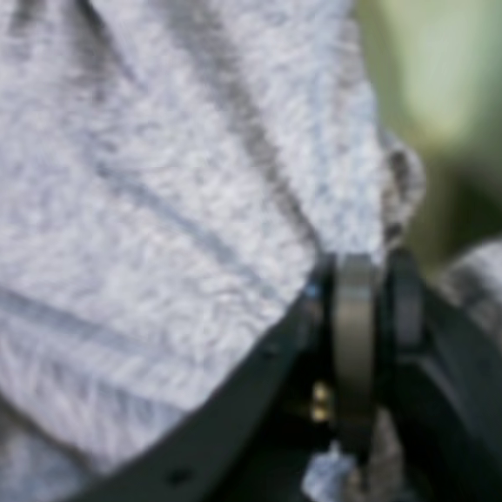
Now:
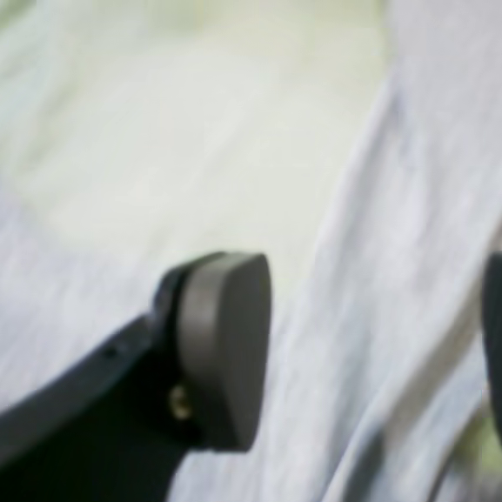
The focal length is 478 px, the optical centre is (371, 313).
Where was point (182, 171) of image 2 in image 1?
out of view
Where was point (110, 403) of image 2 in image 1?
on the gripper
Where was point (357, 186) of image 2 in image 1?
out of view
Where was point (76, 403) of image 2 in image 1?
on the gripper
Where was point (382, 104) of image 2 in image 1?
out of view
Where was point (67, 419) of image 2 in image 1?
on the gripper
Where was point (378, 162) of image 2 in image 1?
out of view
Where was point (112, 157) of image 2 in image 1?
out of view
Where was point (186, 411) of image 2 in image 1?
on the gripper
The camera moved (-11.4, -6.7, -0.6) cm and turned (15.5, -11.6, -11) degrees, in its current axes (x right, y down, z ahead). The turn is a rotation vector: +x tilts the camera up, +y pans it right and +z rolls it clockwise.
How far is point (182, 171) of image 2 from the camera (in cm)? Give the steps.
In image 1: out of view, so can't triangulate
Depth by eye ≈ 30.3 cm
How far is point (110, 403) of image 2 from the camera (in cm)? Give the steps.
In image 1: it moves with the camera, so can't triangulate
Depth by eye ≈ 6.9 cm
